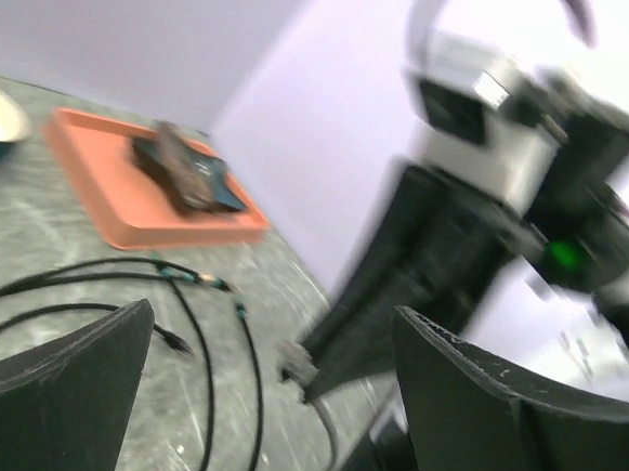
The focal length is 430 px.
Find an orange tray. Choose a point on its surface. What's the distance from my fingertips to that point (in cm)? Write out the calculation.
Where the fingertips would meet: at (269, 313), depth ≈ 14.9 cm
Orange tray: at (134, 221), depth ≈ 56.2 cm
Forward = object depth - fingertip depth = 56.2 - 14.9 = 41.3 cm
Right of the fingertips ≈ -19.6 cm
Down from the fingertips ≈ -7.3 cm
Total distance = √(forward² + right² + down²) = √(41.3² + (-19.6)² + (-7.3)²) = 46.3 cm
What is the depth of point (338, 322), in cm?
20.8
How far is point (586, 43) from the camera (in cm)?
65.9
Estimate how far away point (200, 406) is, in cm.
45.4
